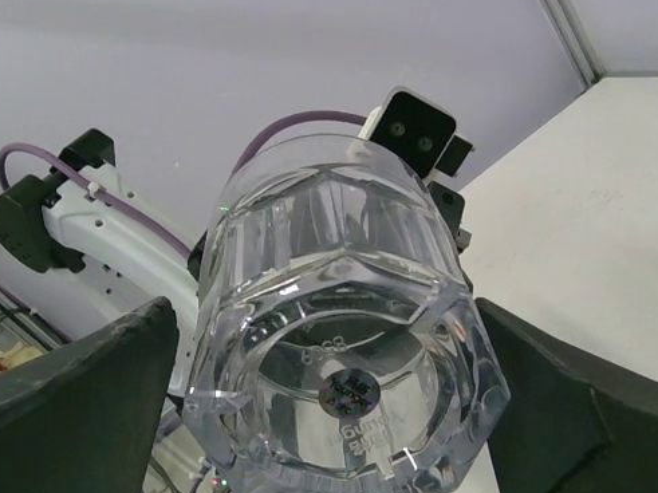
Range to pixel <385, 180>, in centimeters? About 13.2cm.
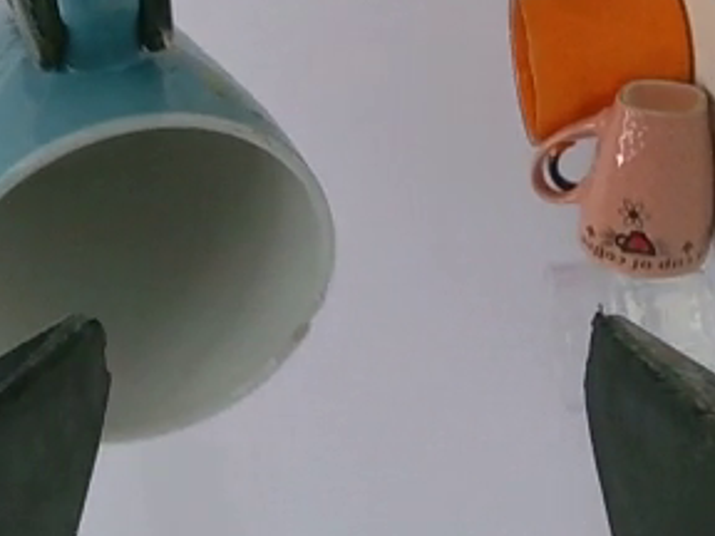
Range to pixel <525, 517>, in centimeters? About 76.3cm.
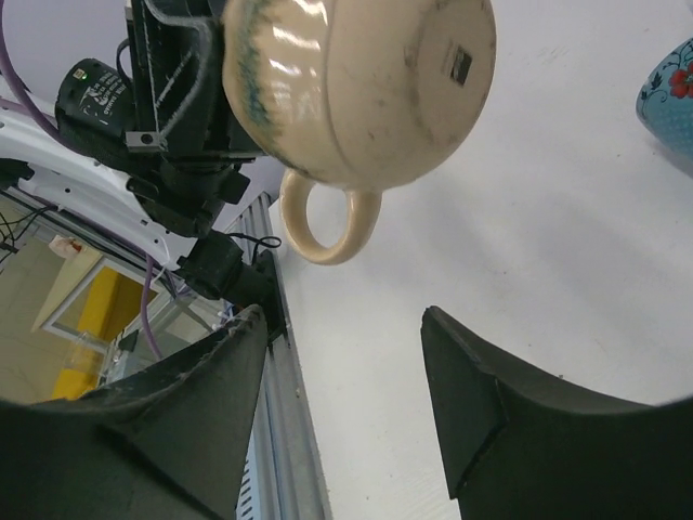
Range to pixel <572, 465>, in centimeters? About 5.5cm.
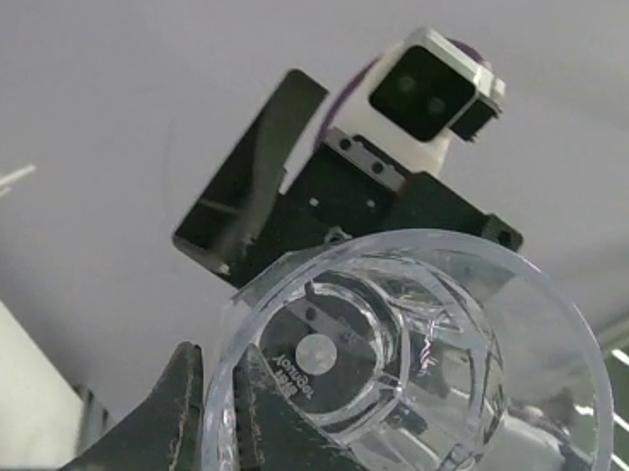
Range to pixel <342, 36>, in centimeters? About 68.3cm.
